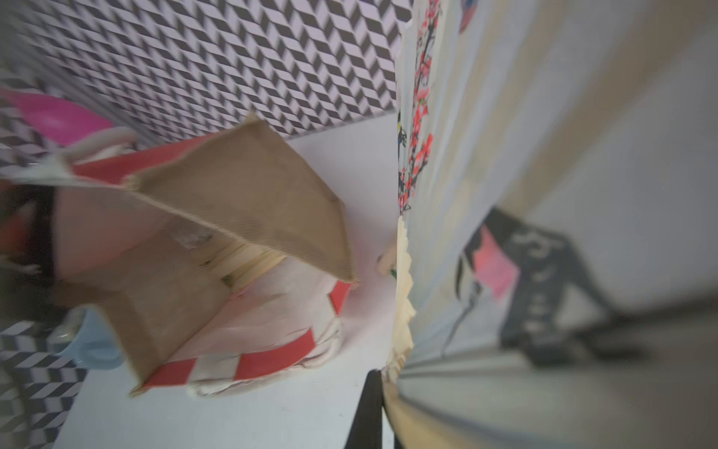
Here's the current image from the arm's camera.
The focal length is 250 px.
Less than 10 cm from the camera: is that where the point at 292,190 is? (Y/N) N
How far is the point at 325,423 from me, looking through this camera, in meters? 0.293 m
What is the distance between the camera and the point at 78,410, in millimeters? 458 mm
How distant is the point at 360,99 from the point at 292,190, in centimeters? 33.1 cm
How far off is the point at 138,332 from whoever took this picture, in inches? 9.0 in
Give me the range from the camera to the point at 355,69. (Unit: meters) 0.453 m
